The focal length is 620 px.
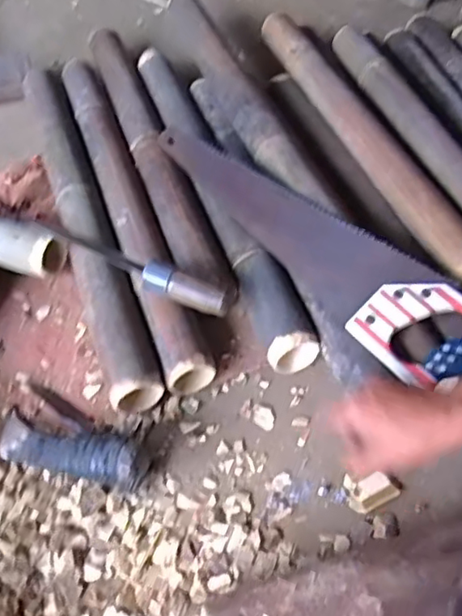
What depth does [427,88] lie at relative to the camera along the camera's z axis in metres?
0.935

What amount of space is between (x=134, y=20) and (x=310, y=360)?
0.891 meters

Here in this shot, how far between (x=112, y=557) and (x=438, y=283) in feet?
1.437

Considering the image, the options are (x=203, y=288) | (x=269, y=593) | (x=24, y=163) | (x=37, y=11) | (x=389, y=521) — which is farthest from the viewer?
(x=37, y=11)

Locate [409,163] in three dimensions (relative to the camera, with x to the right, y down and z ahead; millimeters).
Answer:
(233, -188, 778)

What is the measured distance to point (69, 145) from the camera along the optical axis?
900mm

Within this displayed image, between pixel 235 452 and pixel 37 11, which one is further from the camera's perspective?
pixel 37 11

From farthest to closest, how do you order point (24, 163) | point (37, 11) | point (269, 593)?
point (37, 11)
point (24, 163)
point (269, 593)

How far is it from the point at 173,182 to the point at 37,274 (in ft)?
0.695

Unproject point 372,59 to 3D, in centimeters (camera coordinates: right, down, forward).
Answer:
(21.8, -38.1, 91.6)

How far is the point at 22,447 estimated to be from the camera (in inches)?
27.07

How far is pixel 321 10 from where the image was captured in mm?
1188

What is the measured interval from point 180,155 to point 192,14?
1.333 ft

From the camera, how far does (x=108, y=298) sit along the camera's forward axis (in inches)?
28.86

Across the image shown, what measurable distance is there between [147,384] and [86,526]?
6.09 inches

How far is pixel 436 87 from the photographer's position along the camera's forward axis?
0.946m

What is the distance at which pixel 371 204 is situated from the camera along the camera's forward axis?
80.6 cm

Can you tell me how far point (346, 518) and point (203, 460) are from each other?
0.164 meters

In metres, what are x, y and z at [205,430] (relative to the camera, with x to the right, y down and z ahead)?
(-0.027, 0.137, 0.700)

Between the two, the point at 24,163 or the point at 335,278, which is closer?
the point at 335,278

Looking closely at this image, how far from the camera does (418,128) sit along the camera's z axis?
2.687 ft

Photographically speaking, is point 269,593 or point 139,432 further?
point 139,432

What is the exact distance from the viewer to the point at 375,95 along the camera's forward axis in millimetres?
893
